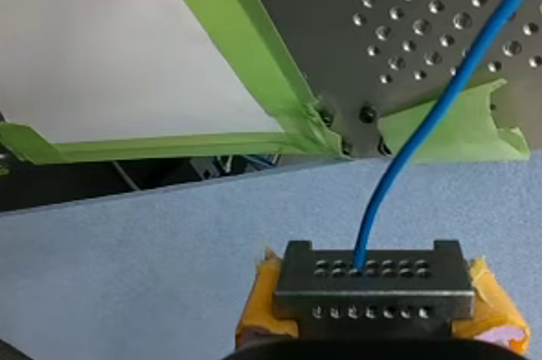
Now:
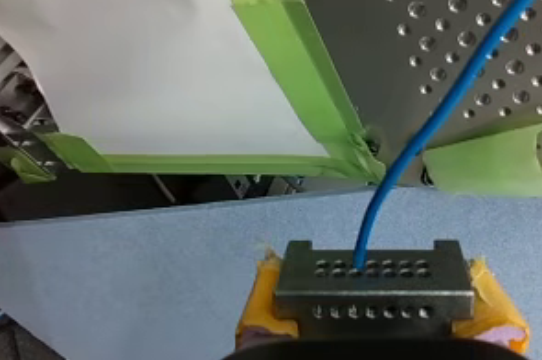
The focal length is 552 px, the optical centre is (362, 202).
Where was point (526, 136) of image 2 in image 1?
[479, 96]
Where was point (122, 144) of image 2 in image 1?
[70, 130]
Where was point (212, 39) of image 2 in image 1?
[147, 8]
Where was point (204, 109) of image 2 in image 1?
[150, 86]
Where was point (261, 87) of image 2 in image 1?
[205, 58]
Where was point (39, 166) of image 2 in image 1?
out of view
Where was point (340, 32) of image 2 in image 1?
out of view
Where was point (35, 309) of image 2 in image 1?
out of view
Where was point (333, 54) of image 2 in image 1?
[275, 17]
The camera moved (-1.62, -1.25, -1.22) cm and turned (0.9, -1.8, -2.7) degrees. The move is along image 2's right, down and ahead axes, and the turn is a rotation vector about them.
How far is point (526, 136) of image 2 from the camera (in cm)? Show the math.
Match in image 1: (479, 96)
Lens distortion: small
With the camera's turn undone = (479, 96) rotated by (-0.9, 1.8, 2.7) degrees = (502, 110)
Disparity in y = 110 − 136 = -26 px
Pixels from centre = 110 − 202 = -92 px
Depth = (focal length × move down − pixels from centre × move ahead) / disparity = (552 × (-1.25) − (-92) × (-1.22)) / (-26) = (-690 − 112.24) / (-26) = -802.24 / (-26) = 30.9 cm
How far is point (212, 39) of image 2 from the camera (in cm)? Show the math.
Match in image 1: (147, 8)
Lens distortion: small
With the camera's turn undone = (147, 8) rotated by (-0.9, 1.8, 2.7) degrees = (177, 10)
Disparity in x = 177 − 212 = -35 px
Pixels from centre = 177 − 362 = -185 px
Depth = (focal length × move right − pixels from centre × move ahead) / disparity = (552 × (-1.62) − (-185) × (-1.22)) / (-35) = (-894.24 − 225.7) / (-35) = -1119.94 / (-35) = 32.0 cm
